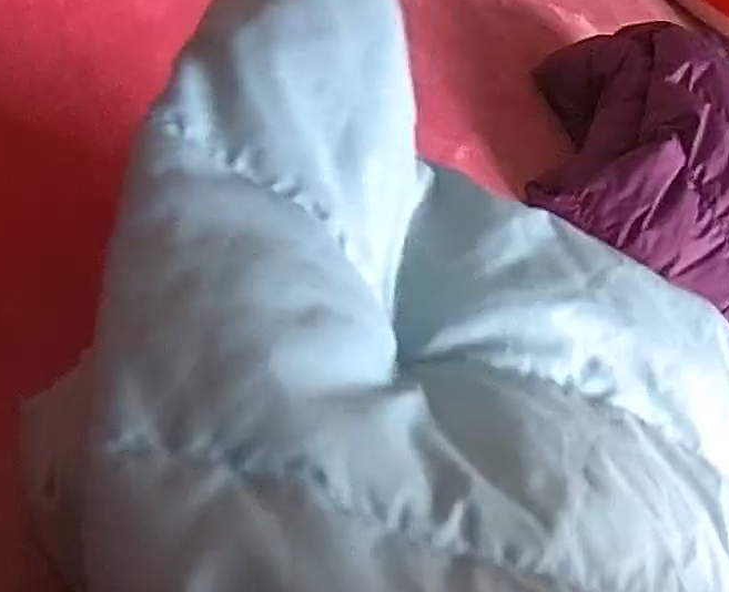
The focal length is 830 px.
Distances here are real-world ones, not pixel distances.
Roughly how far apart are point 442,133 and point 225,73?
0.229m

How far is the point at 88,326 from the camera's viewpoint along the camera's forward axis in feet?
0.580

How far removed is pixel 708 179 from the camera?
349mm

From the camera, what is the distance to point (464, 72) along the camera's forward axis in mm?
408

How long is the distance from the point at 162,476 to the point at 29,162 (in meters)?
0.130

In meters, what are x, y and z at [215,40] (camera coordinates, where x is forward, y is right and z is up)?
(0.126, -0.024, 0.041)

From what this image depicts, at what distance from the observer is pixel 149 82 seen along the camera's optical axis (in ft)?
0.804

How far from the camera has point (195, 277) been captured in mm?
109

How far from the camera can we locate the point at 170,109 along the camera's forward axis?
12.3cm

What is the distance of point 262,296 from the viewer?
0.356 ft

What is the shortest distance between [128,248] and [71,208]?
0.093 metres

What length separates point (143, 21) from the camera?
0.867ft

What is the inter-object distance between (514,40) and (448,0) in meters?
0.057

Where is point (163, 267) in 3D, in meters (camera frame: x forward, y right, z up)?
(0.109, -0.027, 0.004)

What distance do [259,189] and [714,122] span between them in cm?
30.7

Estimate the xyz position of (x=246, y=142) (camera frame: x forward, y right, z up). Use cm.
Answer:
(12.1, -1.8, 2.3)

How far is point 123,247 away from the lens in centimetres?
11.3
